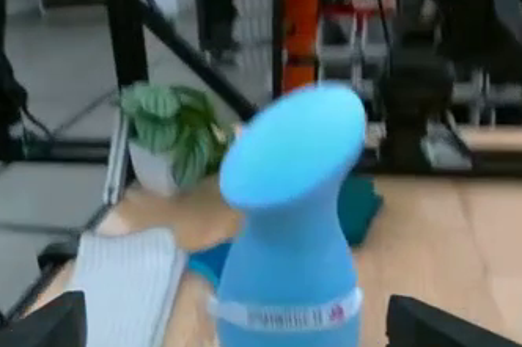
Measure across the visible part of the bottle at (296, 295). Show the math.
Real size ≈ 5.4 cm
Edges: (218, 294), (361, 297)
Apparent size = √((361 − 218)² + (297 − 294)²) = 143 px
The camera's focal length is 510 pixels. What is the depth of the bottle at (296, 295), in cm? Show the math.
Depth = focal length × real size / apparent size = 510 × 5.4 / 143 = 19.3 cm
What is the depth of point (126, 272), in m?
0.50
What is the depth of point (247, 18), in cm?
265.9
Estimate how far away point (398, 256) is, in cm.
51.4
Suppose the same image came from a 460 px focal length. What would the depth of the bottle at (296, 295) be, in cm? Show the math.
Depth = focal length × real size / apparent size = 460 × 5.4 / 143 = 17.4 cm
